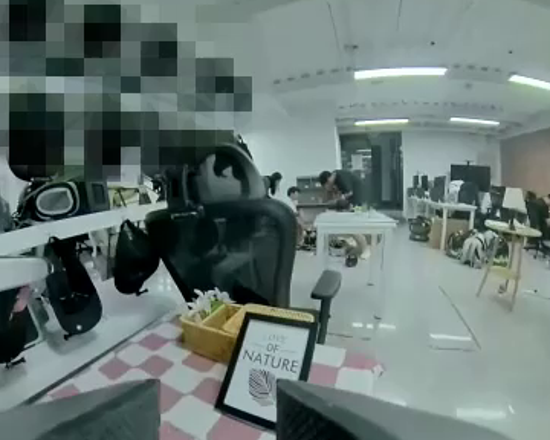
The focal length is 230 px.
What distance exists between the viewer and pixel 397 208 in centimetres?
490.8

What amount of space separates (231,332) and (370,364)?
1.066 feet

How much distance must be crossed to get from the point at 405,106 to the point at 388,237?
3942 mm

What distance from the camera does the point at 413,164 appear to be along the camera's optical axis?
15.134 ft

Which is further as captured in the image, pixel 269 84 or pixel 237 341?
pixel 269 84

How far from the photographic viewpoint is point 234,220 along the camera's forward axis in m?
0.554

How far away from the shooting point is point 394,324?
1.733 m

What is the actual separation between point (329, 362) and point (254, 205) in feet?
1.300

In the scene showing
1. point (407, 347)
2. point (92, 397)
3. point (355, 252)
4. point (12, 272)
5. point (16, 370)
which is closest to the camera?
point (92, 397)

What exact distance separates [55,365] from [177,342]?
1.195ft

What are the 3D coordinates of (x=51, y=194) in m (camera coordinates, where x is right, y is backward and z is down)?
(-0.785, -0.595, -0.137)

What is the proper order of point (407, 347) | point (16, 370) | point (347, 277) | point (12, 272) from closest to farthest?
point (12, 272) → point (16, 370) → point (407, 347) → point (347, 277)

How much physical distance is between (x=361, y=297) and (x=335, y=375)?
2.019m

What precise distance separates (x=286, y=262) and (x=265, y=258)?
0.055m

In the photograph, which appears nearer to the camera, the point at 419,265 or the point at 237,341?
the point at 237,341

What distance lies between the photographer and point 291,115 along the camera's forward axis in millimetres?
4685

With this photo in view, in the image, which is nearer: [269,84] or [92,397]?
[92,397]

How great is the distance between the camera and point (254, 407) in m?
0.317

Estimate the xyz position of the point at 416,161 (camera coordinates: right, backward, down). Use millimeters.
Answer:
(2854, -4576, -1242)

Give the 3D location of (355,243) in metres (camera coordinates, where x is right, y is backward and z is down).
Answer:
(1.256, -3.634, 0.340)

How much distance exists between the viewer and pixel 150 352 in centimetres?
47.7

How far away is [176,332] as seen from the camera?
0.579 m

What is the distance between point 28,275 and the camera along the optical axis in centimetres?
13.9
